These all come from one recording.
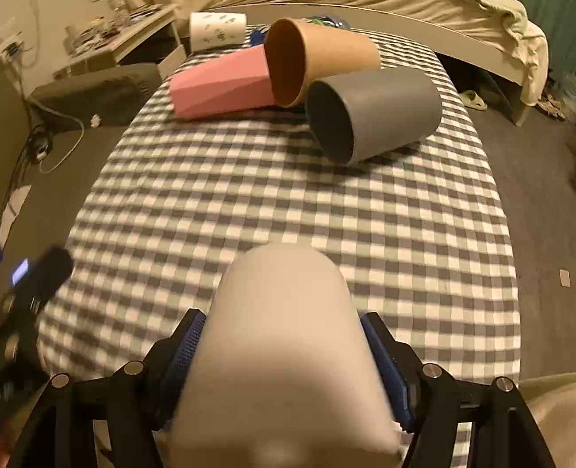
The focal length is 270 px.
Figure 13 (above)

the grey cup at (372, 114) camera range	17 cm
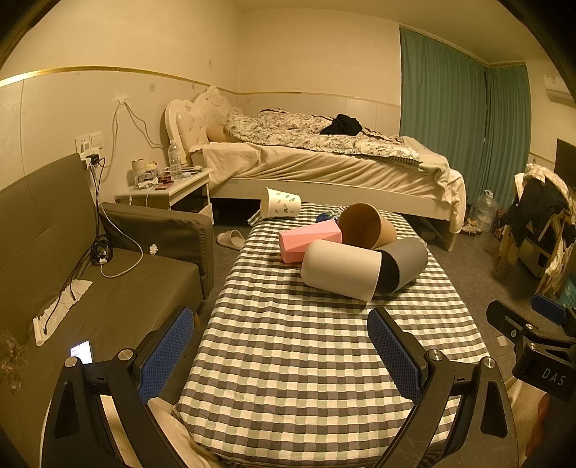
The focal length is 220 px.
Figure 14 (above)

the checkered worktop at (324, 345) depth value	23 cm
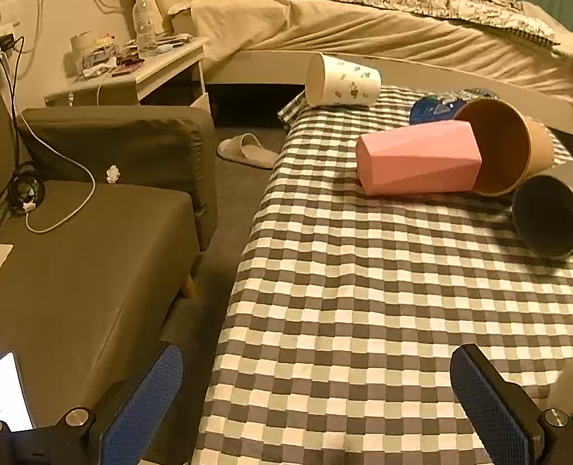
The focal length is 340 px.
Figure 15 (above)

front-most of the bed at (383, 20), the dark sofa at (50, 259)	The dark sofa
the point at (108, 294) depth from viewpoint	47 cm
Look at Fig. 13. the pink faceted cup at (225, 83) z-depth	21 cm
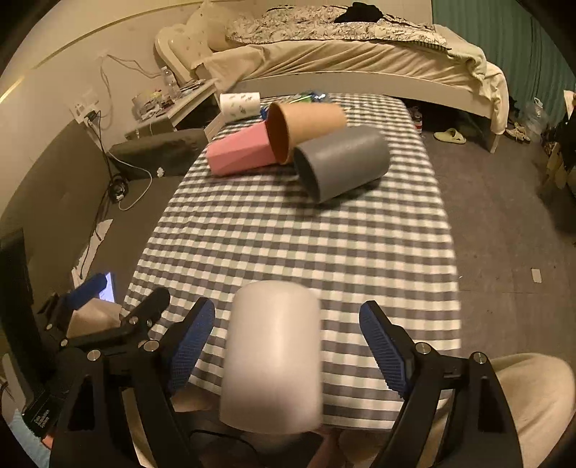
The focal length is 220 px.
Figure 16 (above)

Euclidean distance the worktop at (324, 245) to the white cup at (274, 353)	13 cm
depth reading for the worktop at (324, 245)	23 cm
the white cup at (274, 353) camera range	12 cm
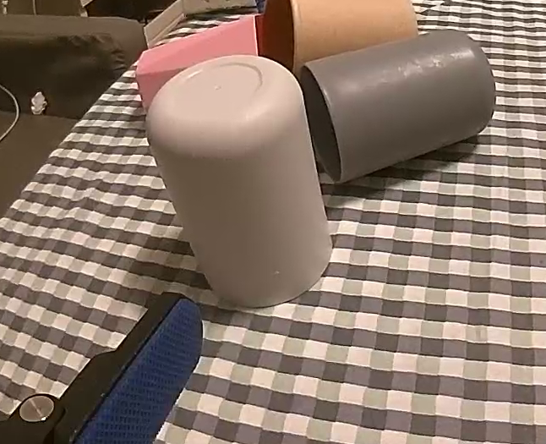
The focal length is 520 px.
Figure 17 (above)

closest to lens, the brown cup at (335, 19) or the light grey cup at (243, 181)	The light grey cup
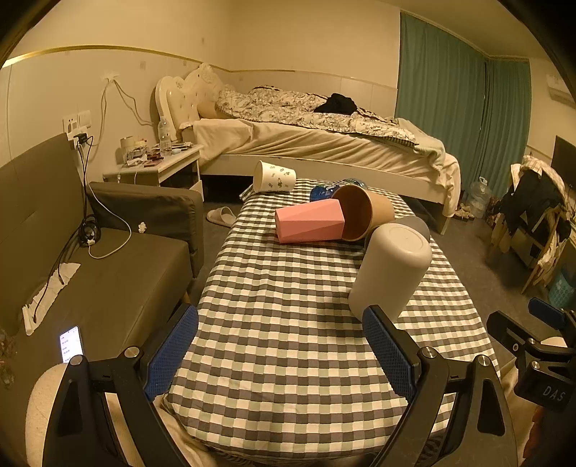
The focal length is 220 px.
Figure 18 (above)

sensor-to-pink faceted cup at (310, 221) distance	31 cm
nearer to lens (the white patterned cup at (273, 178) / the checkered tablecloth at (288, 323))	The checkered tablecloth
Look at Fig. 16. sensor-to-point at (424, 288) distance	18 cm
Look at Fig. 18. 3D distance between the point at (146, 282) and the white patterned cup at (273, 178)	43 cm
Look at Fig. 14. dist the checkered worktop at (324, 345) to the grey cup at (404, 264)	16 cm
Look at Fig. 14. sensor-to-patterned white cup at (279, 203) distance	48 cm
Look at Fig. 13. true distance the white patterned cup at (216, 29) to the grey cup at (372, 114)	30 cm
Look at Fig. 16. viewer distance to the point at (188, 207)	30 cm
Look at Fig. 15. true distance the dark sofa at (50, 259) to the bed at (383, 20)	122 cm
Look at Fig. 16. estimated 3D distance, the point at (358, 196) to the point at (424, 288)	13 cm
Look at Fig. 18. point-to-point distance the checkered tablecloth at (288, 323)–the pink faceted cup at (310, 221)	15 cm
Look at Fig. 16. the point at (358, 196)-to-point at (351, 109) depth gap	12 cm
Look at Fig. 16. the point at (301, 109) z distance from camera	23 cm
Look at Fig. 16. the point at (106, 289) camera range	50 cm
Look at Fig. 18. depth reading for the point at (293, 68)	203 cm
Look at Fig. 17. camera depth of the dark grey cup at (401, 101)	26 cm
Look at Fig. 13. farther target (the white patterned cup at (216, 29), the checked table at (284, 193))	The white patterned cup
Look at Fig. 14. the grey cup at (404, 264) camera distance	27 cm
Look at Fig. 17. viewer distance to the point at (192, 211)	22 cm
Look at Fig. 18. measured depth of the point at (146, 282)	52 cm
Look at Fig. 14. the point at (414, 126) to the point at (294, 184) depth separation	92 cm
